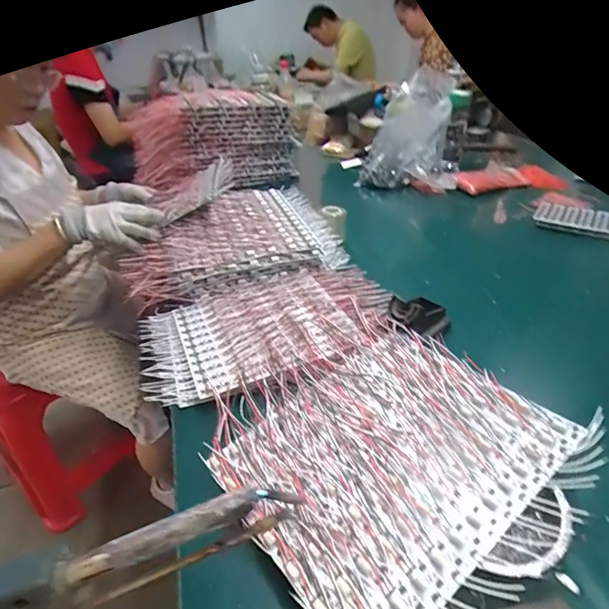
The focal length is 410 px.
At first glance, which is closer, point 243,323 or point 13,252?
point 243,323

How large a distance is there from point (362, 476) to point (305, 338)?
21.0cm

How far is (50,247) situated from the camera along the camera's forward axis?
728 mm

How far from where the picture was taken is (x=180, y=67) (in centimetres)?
149.2

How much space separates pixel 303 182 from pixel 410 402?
1.247 metres

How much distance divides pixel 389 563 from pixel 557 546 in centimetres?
13.4

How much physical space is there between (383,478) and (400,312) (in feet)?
0.778

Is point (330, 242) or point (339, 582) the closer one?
point (339, 582)

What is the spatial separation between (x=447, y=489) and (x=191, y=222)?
0.577m

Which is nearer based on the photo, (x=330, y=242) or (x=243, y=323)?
(x=243, y=323)

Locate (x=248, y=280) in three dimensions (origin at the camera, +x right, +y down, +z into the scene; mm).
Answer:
(-89, -38, 654)

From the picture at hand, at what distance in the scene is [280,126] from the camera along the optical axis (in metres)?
1.028

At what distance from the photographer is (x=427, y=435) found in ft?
1.337

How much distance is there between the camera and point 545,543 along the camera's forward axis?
32.4 cm

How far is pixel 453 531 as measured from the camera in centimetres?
32.9

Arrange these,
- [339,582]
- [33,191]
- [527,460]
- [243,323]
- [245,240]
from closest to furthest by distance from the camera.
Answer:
1. [339,582]
2. [527,460]
3. [243,323]
4. [245,240]
5. [33,191]

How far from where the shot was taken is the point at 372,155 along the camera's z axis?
1104mm

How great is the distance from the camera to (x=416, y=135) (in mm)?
1034

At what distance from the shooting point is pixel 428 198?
105.6cm

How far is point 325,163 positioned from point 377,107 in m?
0.256

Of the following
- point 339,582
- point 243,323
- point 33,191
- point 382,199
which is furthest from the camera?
point 382,199

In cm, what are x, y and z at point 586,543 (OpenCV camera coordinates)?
(24.8, 21.1, 36.4)

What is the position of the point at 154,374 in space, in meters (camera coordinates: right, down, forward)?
(-0.195, 0.091, 0.534)
